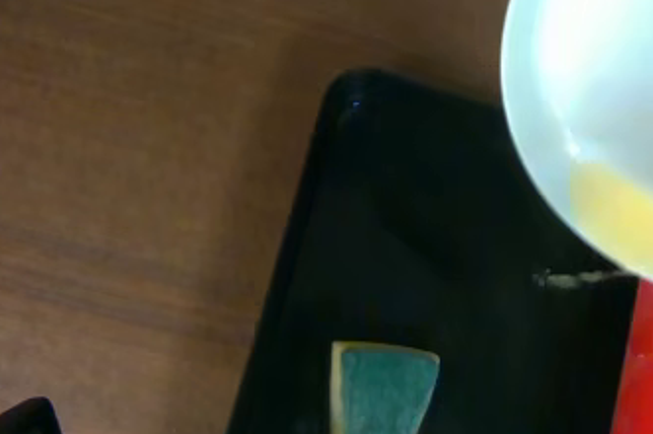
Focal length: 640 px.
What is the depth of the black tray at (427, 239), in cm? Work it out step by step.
Physical size ~ 19.0 cm
Edges: (264, 308), (612, 411)
Size in the image = sqrt((612 - 264)**2 + (411 - 308)**2) = 363 px
Distance = focal length * physical size / size in the image = 640 * 19.0 / 363 = 33.5 cm
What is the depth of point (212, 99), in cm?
36.6
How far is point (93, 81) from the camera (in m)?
0.36
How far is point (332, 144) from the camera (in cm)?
36.7
